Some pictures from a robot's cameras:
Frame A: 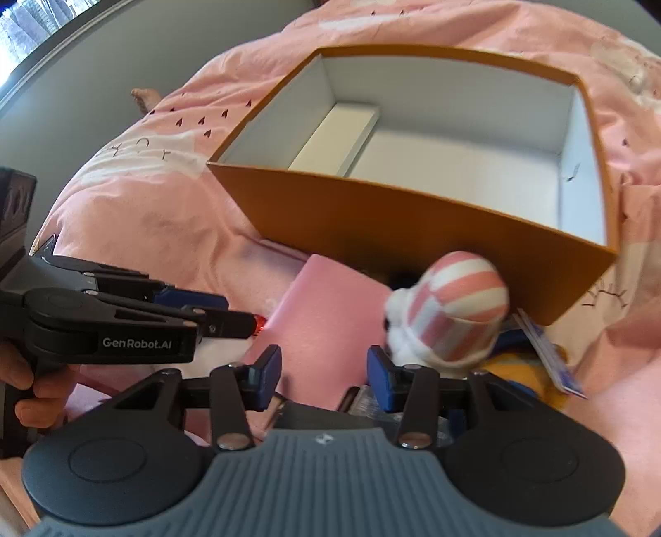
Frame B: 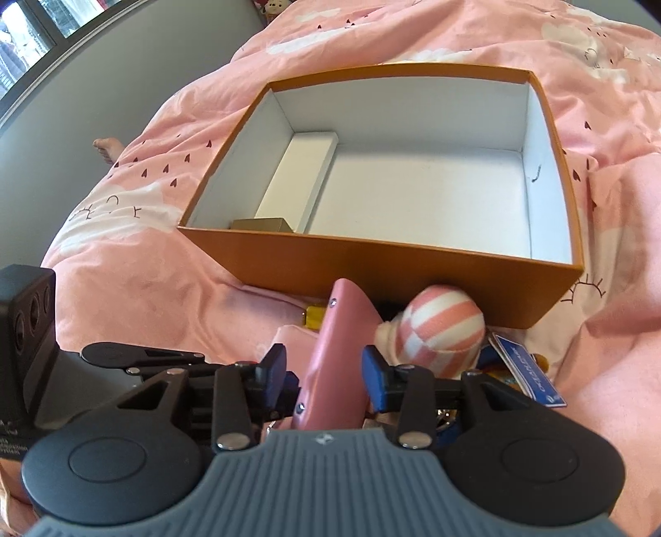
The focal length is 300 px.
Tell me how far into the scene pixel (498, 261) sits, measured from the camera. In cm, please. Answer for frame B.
14.6 centimetres
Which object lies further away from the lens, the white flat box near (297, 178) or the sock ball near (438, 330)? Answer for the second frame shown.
The white flat box
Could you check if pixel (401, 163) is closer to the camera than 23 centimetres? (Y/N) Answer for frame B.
N
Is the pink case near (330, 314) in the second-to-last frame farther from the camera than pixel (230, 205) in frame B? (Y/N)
N
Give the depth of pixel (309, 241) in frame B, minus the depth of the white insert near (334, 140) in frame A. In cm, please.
-13.7 centimetres
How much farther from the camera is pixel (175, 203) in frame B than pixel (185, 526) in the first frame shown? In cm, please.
35.0 centimetres
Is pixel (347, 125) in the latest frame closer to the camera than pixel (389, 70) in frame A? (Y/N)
N
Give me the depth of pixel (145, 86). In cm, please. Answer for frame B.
108.3 centimetres
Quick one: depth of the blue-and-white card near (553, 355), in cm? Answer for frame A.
12.8 centimetres
